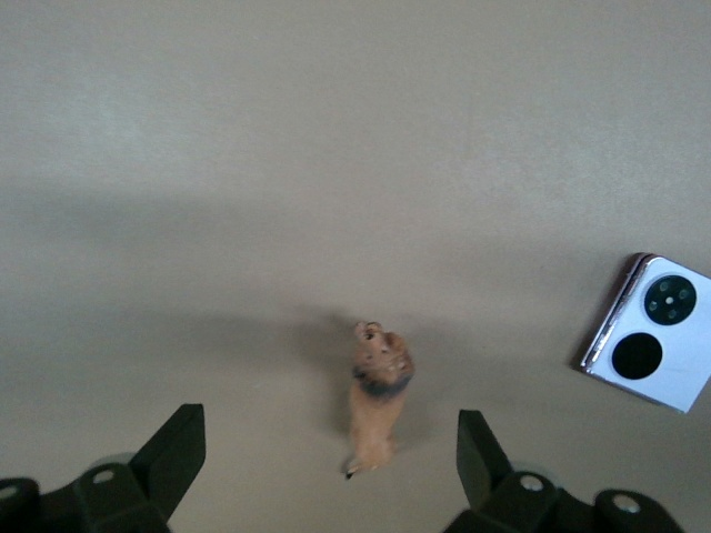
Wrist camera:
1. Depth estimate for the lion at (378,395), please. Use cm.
22cm from the camera.
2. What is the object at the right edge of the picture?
It is a pale, shiny smartphone, partly cut off by the edge of the picture.
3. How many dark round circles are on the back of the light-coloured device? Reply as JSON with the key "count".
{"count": 2}
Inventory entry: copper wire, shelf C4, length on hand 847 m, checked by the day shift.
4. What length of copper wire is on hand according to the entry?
847 m
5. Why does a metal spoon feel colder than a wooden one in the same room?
Metal conducts heat away from your hand faster than wood does.
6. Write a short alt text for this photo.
Gripper above two items on a plain surface
